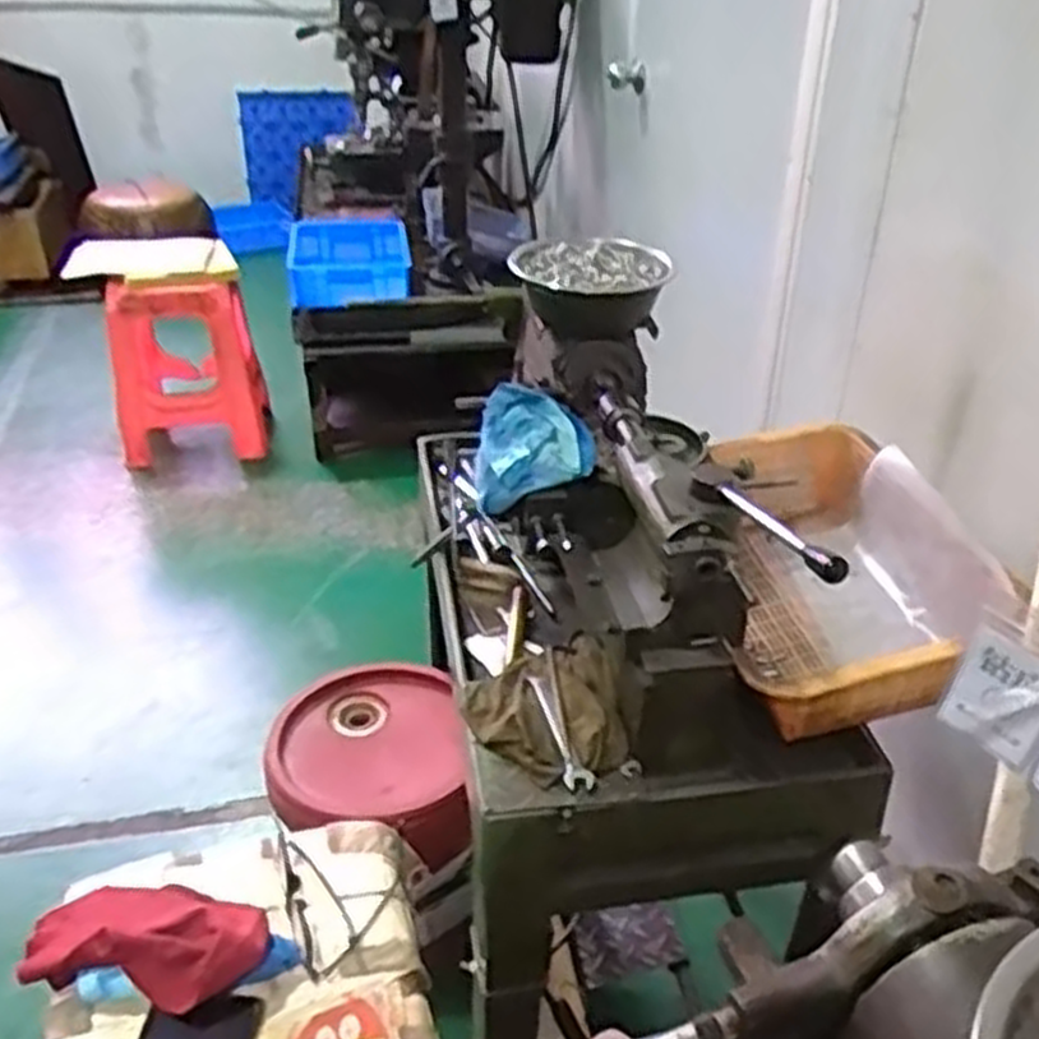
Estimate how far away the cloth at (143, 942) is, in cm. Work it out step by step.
Opposite edges: (39, 918), (259, 964)
Real size across the line of sight ≈ 16.0 cm
Size in the image = √((259 - 39)² + (964 - 918)²) = 225 px
Focal length ≈ 1010 px
Depth = focal length · real size / size in the image = 1010 · 16.0 / 225 = 71.8 cm
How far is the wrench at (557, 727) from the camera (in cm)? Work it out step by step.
Opposite edges: (533, 675), (584, 790)
Real size across the line of sight ≈ 11.1 cm
Size in the image = √((584 - 533)² + (790 - 675)²) = 126 px
Depth = focal length · real size / size in the image = 1010 · 11.1 / 126 = 89.0 cm
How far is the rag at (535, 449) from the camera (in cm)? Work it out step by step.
Opposite edges: (503, 382), (503, 514)
Real size across the line of sight ≈ 12.8 cm
Size in the image = 514 - 382 = 132 px
Depth = focal length · real size / size in the image = 1010 · 12.8 / 132 = 97.9 cm
